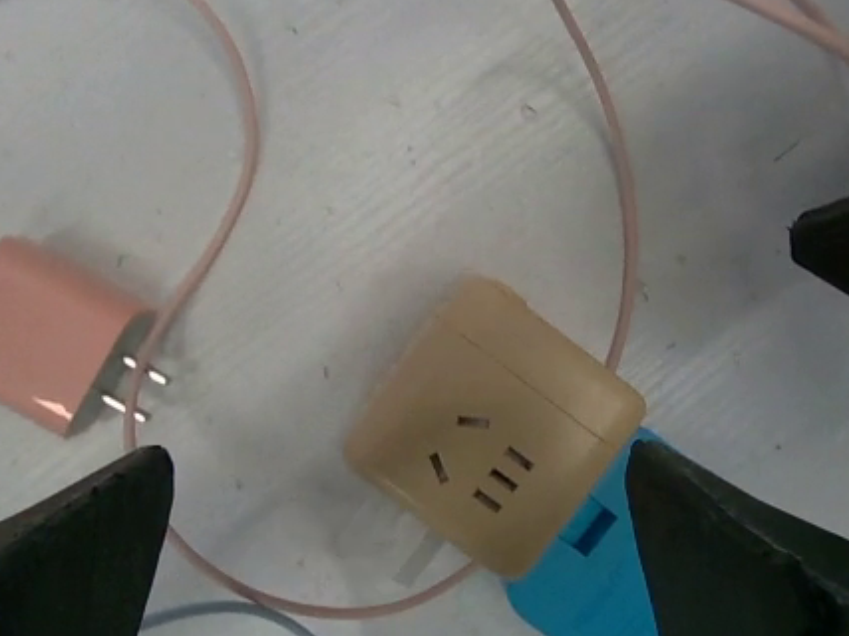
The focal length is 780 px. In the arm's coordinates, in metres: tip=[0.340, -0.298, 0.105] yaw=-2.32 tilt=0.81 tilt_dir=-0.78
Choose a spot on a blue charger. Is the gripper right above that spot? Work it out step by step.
Blue charger: pixel (583, 597)
Going straight down, the gripper lands at: (403, 421)
Error right in the image ≈ 0.050 m
Error up in the image ≈ -0.055 m
Image right, in the arm's axes = (cos(yaw), sin(yaw)) = (cos(-2.32), sin(-2.32)) = (-0.681, -0.732)
Image up, in the arm's axes = (-sin(yaw), cos(yaw)) = (0.732, -0.681)
Move = error right × image right + error up × image up = 0.050 × (-0.681, -0.732) + (-0.055) × (0.732, -0.681) = (-0.074, 0.001) m
New position = tip + move = (0.340, -0.298) + (-0.074, 0.001) = (0.266, -0.297) m
Length of the move = √((-0.074)² + 0.001²) = 0.074 m
Lined up (within 0.02 m)? 0.074 ≥ 0.02, so no
